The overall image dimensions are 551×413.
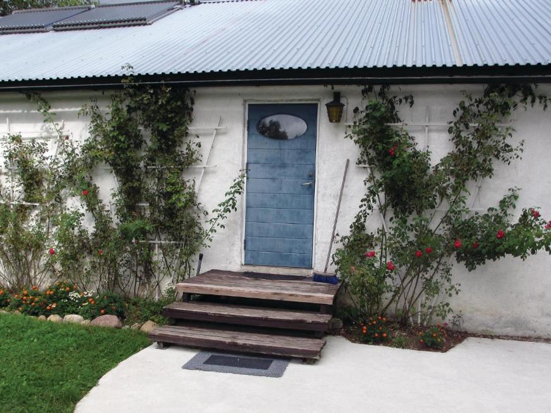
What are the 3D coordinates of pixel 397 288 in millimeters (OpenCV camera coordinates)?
(1359, 918, 5653)

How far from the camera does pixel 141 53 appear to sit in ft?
23.5

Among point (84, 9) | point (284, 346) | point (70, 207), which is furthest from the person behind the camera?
point (84, 9)

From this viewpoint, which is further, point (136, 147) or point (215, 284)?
point (136, 147)

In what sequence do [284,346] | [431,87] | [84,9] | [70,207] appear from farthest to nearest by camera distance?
[84,9], [70,207], [431,87], [284,346]

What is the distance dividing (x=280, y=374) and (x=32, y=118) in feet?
16.7

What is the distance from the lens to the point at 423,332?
17.3 feet

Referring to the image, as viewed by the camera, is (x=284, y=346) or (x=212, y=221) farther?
(x=212, y=221)

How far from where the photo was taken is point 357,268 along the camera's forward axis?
17.8ft

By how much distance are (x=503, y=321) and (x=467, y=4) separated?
197 inches

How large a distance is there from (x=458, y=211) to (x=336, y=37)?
3.01 metres

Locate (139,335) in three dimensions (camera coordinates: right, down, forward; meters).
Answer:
(-1.44, 1.37, 5.32)

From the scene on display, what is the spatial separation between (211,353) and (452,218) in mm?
2954

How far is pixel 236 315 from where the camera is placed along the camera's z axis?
199 inches

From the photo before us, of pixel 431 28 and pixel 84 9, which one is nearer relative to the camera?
pixel 431 28

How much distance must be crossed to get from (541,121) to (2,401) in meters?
5.72

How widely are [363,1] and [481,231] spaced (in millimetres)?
5386

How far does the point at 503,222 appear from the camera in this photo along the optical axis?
528 centimetres

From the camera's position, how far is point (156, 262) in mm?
6382

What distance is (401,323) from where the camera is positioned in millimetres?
5694

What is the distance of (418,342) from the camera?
5254 millimetres

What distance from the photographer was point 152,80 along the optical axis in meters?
6.23

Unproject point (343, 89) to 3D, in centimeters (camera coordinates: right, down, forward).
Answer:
(80, -137, 593)
